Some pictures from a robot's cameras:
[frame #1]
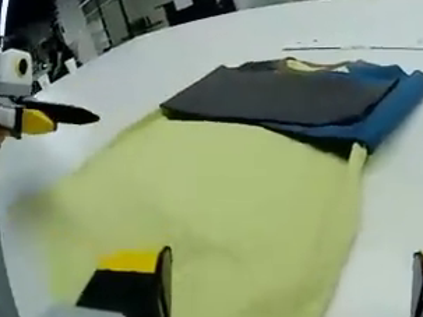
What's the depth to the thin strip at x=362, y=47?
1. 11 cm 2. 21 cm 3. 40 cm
3.
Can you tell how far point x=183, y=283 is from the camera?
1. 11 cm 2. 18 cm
2.
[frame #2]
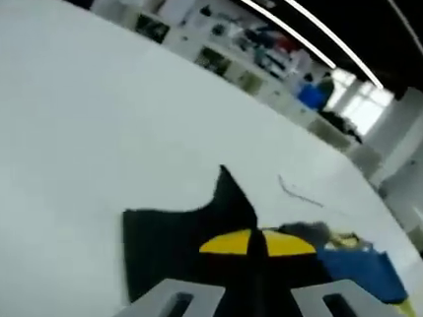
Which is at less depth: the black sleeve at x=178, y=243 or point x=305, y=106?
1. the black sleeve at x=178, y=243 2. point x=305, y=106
1.
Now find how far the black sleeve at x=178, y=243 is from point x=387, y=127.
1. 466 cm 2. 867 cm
1.
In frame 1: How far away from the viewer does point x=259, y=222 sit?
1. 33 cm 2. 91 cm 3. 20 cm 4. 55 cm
3.
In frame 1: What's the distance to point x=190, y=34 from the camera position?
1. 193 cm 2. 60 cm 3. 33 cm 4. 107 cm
4.
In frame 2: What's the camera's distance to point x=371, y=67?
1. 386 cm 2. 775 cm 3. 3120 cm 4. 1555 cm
1.
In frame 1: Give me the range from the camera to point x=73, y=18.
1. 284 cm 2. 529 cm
2.
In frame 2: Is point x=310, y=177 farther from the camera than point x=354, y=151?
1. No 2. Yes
1.
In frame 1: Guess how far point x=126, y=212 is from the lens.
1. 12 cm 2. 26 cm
2.
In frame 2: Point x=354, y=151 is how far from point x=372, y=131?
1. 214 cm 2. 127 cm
1.
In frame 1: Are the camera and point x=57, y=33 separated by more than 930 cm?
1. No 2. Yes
1.
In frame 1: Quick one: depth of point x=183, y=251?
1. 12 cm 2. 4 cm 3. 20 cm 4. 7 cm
3.
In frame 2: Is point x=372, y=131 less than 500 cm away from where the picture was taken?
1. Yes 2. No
1.
